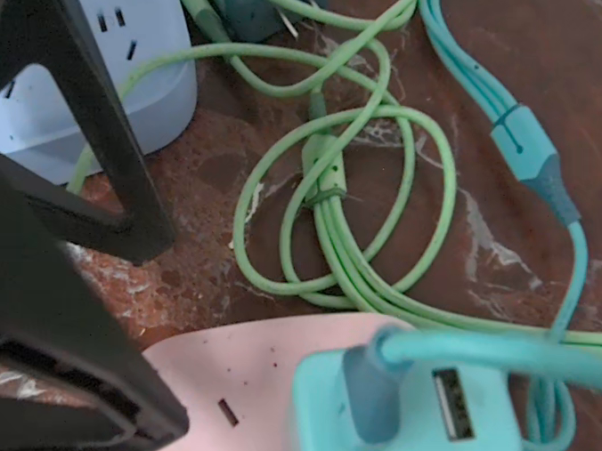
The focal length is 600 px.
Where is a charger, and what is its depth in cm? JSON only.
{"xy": [408, 438], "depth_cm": 11.1}
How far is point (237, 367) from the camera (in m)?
0.164
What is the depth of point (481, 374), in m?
0.114
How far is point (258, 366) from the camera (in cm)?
16.4
